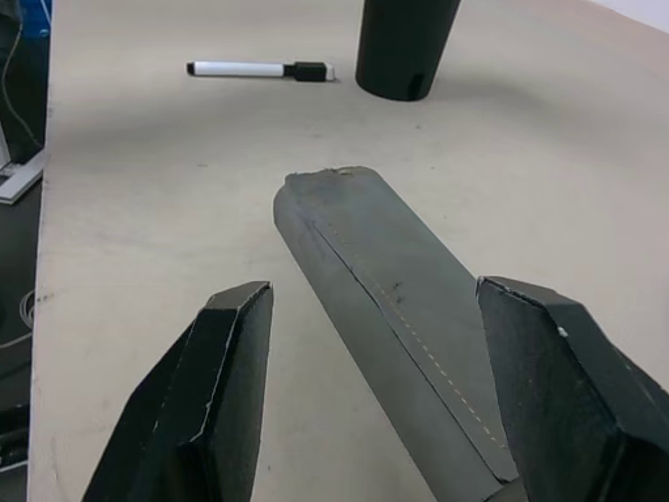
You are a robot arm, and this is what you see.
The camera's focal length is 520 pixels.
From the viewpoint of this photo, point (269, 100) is 35cm away.
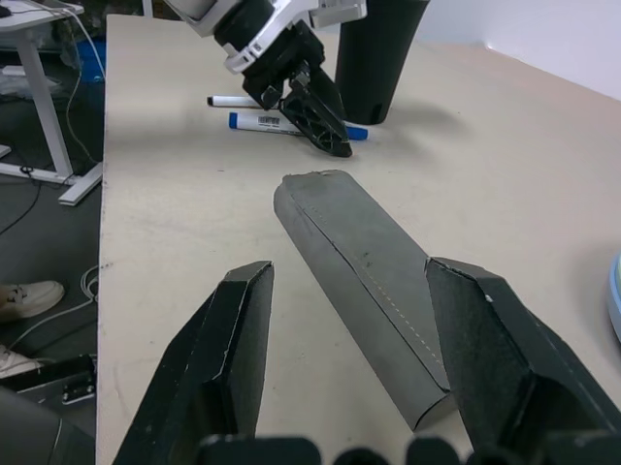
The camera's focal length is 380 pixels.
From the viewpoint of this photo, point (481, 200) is 30cm away.
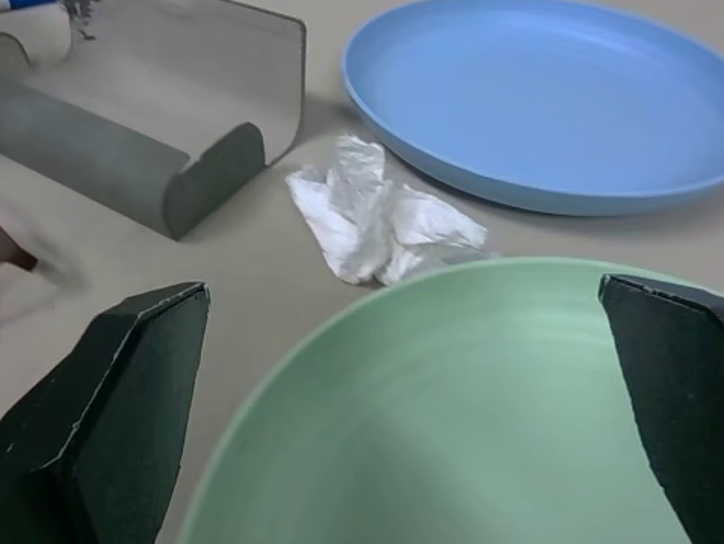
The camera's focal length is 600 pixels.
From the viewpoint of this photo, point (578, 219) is 22cm away.
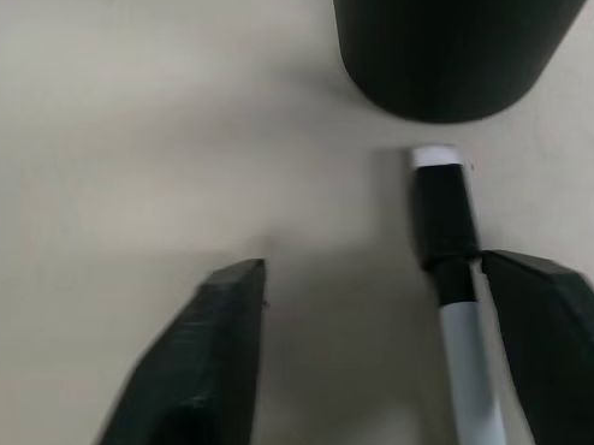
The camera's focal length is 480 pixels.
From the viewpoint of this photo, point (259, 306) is 9cm away.
